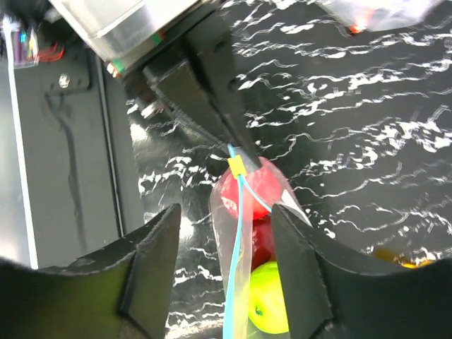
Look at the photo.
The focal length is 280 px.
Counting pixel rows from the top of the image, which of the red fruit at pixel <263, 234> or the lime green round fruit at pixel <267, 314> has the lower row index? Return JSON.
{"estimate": "the red fruit"}
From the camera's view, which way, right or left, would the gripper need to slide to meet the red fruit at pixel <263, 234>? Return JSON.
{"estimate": "right"}
